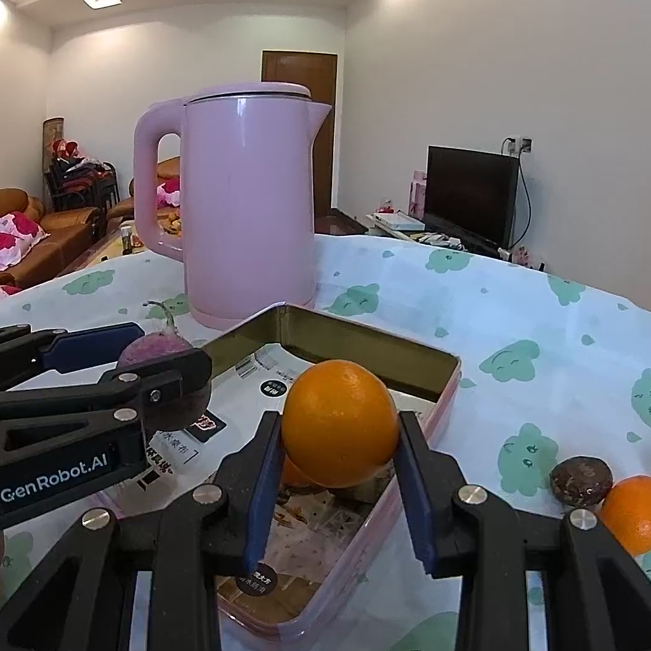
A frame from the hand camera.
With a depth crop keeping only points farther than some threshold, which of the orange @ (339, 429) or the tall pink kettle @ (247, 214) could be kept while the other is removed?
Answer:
the tall pink kettle
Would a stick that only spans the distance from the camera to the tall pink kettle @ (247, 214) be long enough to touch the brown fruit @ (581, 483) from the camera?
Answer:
yes
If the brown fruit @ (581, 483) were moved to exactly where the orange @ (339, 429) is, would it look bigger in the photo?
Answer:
yes
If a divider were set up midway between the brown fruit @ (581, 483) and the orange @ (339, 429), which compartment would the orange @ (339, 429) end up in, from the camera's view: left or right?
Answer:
left
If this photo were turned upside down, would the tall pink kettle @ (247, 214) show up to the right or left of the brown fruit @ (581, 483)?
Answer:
right
